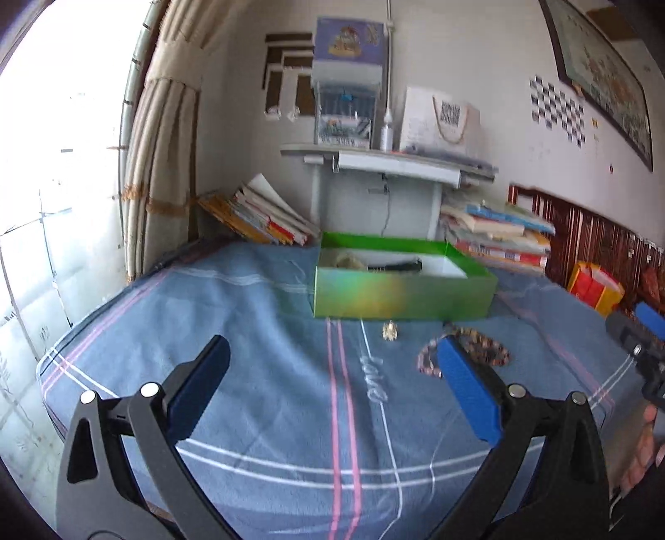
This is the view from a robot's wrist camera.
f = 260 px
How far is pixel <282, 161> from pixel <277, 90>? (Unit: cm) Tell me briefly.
It's about 23.1cm.
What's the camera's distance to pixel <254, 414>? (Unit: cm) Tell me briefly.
Roughly 18.8cm from the viewpoint.
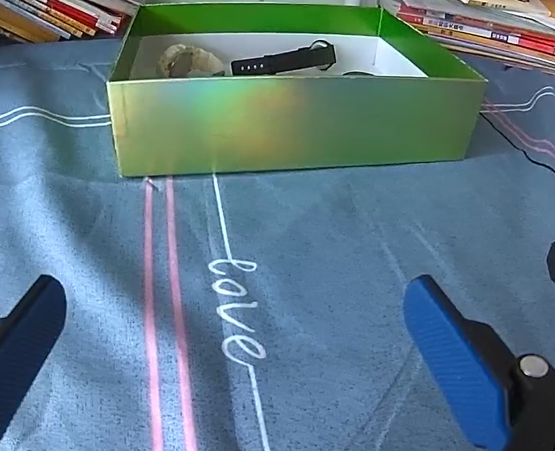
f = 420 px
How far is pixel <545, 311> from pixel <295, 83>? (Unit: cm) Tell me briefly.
It's about 21.4cm.
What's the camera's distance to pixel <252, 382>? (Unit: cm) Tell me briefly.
Roughly 18.0cm from the viewpoint.
